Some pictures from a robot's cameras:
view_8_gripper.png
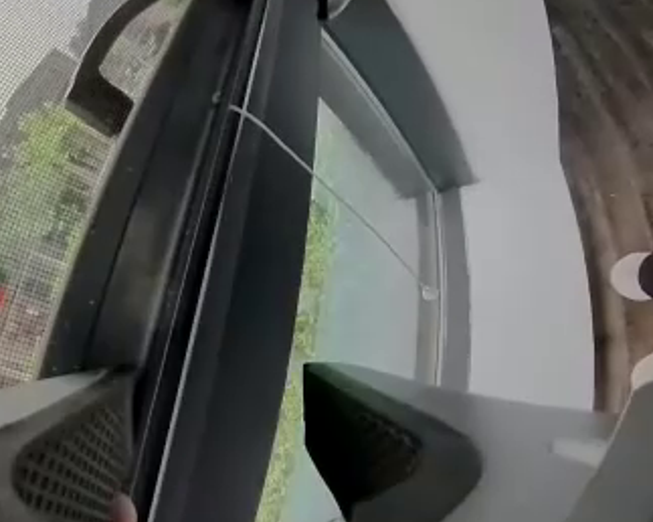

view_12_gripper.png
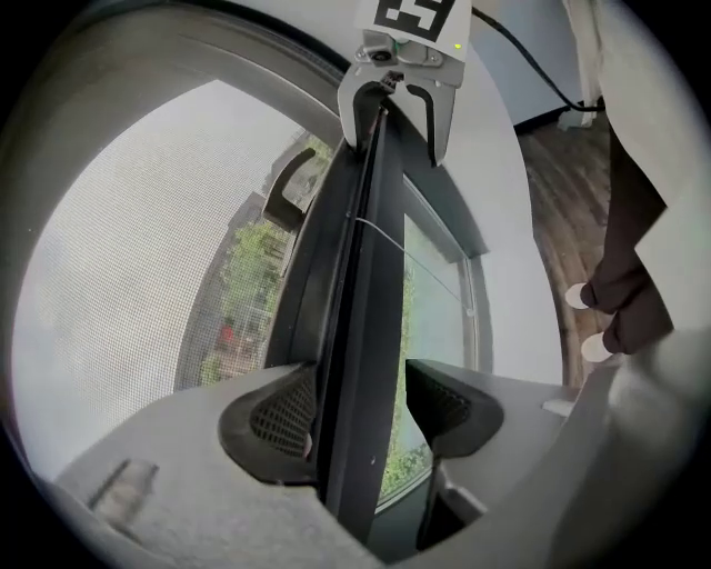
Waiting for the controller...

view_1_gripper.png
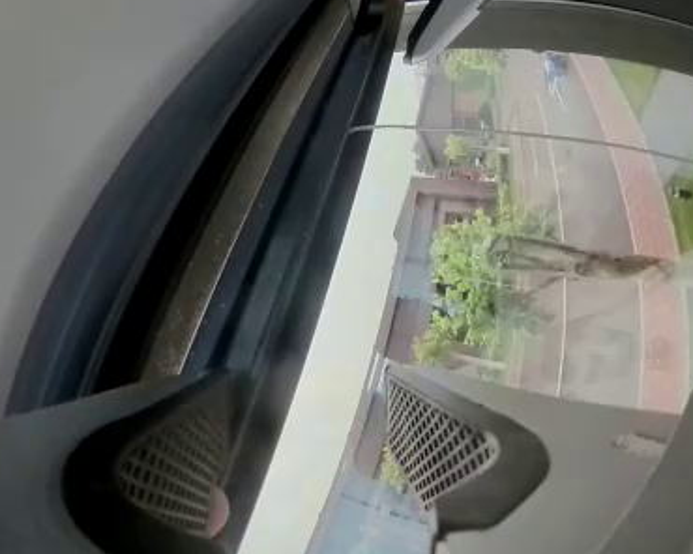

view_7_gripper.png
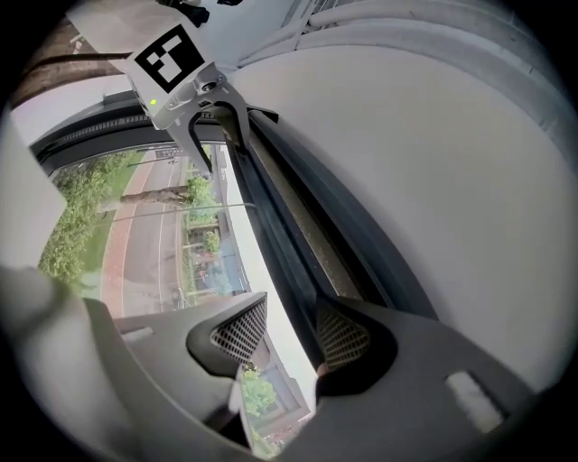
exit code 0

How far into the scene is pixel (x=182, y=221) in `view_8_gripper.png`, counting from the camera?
Estimated at 9.4 centimetres.
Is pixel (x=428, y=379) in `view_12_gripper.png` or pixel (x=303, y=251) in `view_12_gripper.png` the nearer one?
Looks like pixel (x=428, y=379) in `view_12_gripper.png`.
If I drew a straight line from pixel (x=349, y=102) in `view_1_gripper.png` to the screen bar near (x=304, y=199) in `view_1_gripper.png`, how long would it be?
It comes to 5.8 centimetres.
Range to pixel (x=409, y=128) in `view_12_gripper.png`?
Maybe 36.2 centimetres.
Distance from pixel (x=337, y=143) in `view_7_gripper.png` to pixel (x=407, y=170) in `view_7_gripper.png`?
Roughly 14.9 centimetres in a straight line.
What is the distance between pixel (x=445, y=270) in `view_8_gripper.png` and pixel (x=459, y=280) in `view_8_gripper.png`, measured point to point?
Roughly 4.9 centimetres.
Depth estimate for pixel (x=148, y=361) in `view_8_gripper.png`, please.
It's about 8.4 centimetres away.
